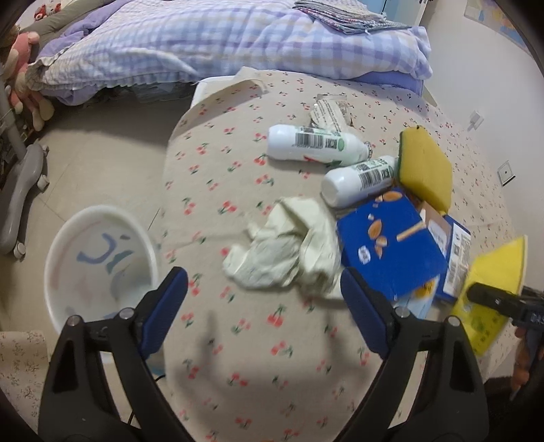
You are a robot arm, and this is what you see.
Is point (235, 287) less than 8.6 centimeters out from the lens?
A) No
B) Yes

A

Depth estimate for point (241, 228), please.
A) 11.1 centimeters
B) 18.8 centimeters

B

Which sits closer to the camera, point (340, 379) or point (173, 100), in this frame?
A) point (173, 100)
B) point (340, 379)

B

